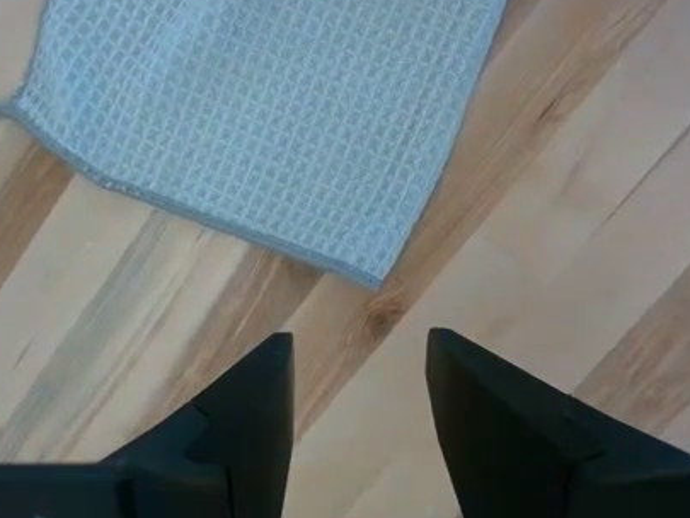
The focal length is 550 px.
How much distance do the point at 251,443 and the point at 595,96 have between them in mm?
247

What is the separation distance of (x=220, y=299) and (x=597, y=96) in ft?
0.66

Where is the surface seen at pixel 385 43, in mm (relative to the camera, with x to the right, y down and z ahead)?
(18, -100, 257)

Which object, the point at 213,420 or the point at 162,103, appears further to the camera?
the point at 162,103

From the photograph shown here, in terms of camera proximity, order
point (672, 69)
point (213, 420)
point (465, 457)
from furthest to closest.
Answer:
point (672, 69)
point (465, 457)
point (213, 420)

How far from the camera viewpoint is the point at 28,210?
0.28m

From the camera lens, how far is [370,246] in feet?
0.84

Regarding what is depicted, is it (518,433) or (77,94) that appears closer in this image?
(518,433)

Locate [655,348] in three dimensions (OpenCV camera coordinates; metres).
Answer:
(0.147, 0.043, 0.271)

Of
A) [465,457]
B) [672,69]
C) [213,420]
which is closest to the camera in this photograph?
[213,420]

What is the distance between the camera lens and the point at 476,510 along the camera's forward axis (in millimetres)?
85

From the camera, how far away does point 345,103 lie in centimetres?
26.1

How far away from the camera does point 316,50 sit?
25.9 centimetres

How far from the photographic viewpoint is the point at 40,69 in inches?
10.30

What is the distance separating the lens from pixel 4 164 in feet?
0.89

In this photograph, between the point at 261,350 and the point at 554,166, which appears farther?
the point at 554,166

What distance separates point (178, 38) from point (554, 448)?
25.4cm

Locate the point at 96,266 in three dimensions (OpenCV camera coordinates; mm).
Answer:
(-130, 4, 278)

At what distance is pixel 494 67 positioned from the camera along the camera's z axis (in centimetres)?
25.7

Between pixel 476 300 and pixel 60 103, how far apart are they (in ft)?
0.74

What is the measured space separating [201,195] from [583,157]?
0.18 m

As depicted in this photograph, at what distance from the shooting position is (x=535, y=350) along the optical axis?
27.4cm

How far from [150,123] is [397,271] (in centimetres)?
14.2
